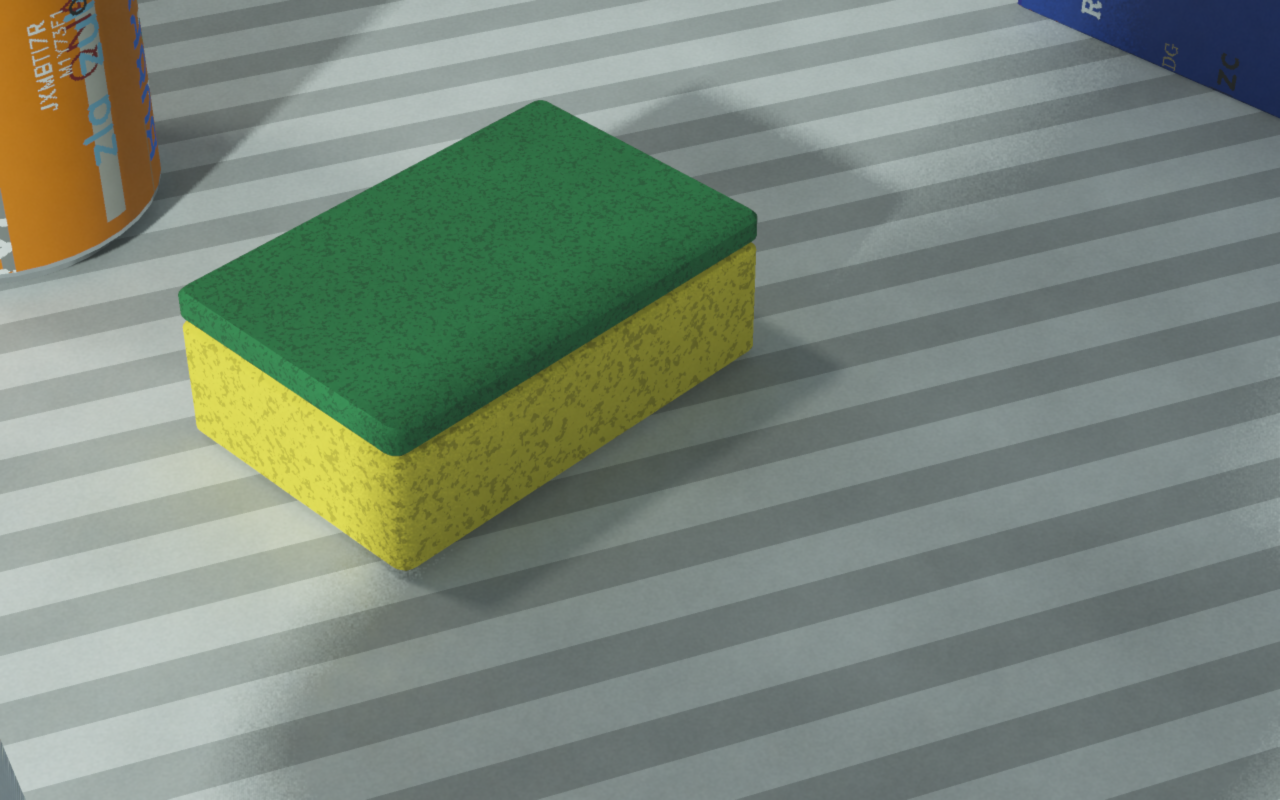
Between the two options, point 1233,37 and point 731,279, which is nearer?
point 731,279

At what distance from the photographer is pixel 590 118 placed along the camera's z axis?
1.745ft

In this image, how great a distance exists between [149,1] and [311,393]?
0.19 meters

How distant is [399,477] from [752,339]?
0.289 ft

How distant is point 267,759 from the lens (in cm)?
38.6

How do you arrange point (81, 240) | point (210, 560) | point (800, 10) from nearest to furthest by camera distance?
1. point (210, 560)
2. point (81, 240)
3. point (800, 10)

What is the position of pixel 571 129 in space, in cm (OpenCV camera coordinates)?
(-1.3, -5.1, 46.9)

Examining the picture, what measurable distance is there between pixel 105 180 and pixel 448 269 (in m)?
0.09

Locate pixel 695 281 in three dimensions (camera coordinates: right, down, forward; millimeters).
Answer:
(10, -21, 443)

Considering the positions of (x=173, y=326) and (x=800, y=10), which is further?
(x=800, y=10)

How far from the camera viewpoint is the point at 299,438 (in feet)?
1.38

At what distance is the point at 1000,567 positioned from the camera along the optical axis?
0.42m

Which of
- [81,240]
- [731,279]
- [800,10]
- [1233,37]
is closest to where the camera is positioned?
[731,279]

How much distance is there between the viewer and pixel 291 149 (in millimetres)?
522

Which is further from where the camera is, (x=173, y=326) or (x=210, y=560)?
(x=173, y=326)

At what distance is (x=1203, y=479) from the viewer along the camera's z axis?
0.44 meters

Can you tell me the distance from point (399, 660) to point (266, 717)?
0.02 meters

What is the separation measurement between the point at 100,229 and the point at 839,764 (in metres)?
0.19

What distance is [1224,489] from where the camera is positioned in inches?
17.20

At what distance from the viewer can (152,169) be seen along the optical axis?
49.8 centimetres

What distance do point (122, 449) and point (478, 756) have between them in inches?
3.96

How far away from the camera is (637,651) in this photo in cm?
40.5

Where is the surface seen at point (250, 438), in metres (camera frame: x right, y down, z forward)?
(-0.068, 0.007, 0.433)
